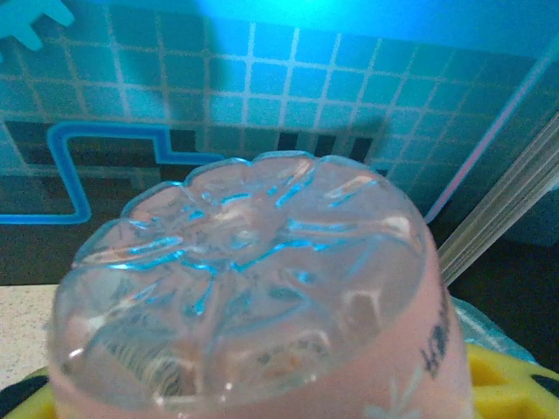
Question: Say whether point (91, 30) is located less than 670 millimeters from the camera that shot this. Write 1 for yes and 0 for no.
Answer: 1

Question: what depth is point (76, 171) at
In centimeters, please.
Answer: 36.9 centimeters.

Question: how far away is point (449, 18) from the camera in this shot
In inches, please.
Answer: 11.5 inches.

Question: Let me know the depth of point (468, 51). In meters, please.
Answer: 0.316 meters.

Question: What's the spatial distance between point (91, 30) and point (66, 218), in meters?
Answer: 0.242 meters.

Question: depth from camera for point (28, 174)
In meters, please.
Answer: 0.364 meters.

